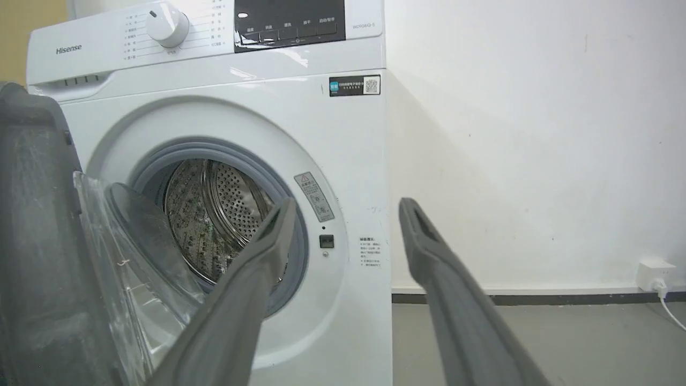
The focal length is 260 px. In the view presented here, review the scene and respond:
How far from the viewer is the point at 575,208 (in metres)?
0.82

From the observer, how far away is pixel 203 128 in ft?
1.31

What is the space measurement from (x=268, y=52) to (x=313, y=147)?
142 mm

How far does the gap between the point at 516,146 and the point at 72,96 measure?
105.8 centimetres

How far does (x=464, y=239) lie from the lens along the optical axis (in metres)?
0.89

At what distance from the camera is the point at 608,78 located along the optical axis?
0.71 meters

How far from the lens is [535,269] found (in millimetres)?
887

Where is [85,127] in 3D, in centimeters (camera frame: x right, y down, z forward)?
(-42.2, -10.6, 41.5)

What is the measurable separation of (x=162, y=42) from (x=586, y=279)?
4.357 feet

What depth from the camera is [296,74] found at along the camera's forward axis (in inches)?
13.66

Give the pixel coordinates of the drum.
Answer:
(214,214)

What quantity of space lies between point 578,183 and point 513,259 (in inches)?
12.40

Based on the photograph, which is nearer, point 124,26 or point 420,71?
point 124,26

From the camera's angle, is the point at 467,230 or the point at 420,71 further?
the point at 467,230

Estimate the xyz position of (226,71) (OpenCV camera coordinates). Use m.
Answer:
(-0.162, -0.170, 0.367)

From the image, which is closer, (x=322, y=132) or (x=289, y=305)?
(x=322, y=132)

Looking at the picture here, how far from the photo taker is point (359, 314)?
420 millimetres

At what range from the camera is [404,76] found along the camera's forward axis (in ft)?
2.59
